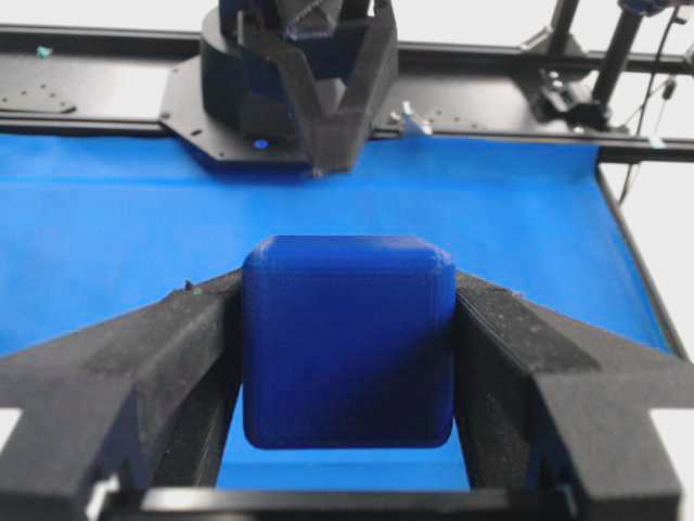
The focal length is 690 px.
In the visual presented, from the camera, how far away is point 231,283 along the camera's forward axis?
14.7cm

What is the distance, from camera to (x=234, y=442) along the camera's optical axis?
43.3 centimetres

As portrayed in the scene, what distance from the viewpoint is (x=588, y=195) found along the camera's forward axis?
62.5 cm

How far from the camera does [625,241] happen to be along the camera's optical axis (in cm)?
58.7

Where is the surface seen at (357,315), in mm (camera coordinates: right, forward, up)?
(5, 147, -13)

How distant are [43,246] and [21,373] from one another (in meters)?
0.48

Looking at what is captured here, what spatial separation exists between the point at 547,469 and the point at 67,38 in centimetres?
76.0

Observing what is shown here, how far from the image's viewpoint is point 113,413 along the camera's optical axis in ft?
0.28

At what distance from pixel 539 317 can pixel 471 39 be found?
0.78m

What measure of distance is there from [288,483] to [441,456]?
9.8 centimetres

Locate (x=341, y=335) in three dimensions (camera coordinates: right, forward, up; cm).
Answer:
(0.1, 14.7, -1.7)

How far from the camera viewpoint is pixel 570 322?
0.385 ft

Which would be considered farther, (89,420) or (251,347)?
(251,347)

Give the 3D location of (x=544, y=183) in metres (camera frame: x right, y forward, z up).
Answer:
(0.192, 0.632, 0.066)

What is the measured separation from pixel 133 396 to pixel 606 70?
71.9cm

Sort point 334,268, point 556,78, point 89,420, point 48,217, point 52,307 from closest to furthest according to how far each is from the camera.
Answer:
point 89,420, point 334,268, point 52,307, point 48,217, point 556,78

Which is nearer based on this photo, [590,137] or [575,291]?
[575,291]

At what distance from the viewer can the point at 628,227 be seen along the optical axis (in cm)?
59.6

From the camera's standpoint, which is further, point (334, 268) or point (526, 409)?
point (334, 268)

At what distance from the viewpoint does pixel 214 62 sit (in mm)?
584

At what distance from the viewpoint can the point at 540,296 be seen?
53.7 centimetres

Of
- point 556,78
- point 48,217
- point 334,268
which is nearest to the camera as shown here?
point 334,268

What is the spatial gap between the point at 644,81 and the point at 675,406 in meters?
0.79
